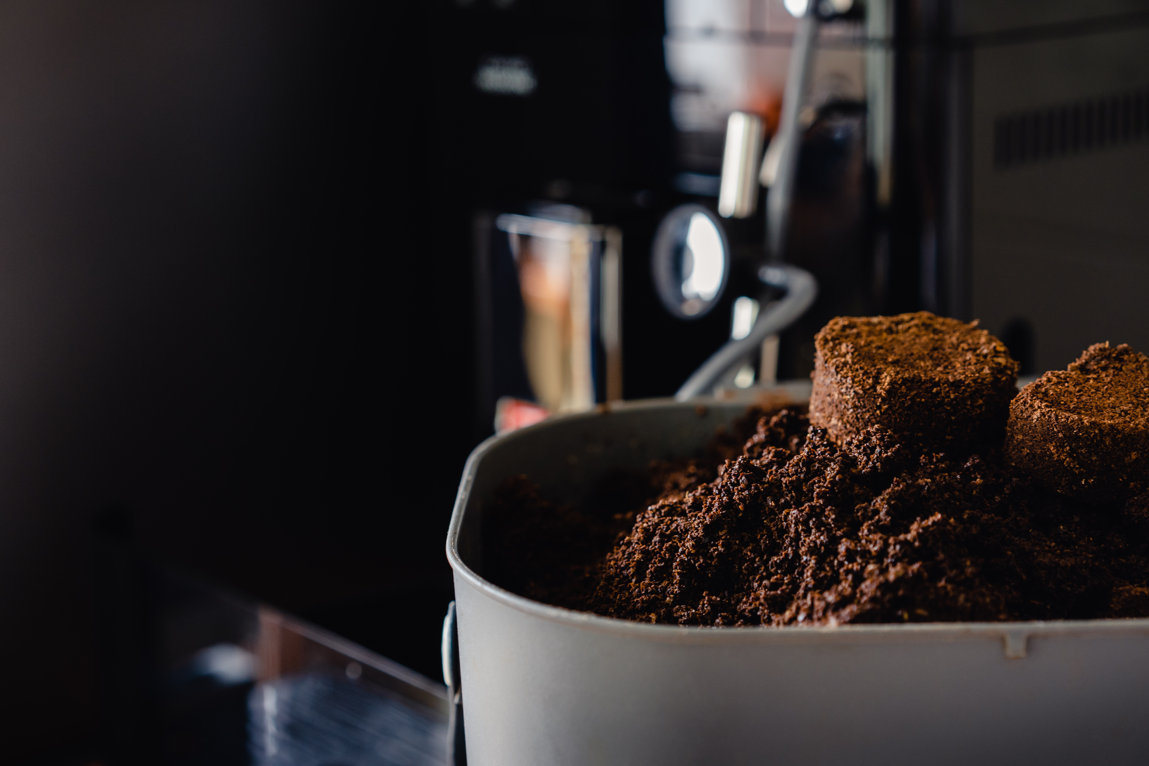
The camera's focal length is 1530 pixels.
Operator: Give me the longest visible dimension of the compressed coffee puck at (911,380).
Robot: 5.5 cm.
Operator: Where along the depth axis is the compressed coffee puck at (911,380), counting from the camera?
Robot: 41.2 cm.
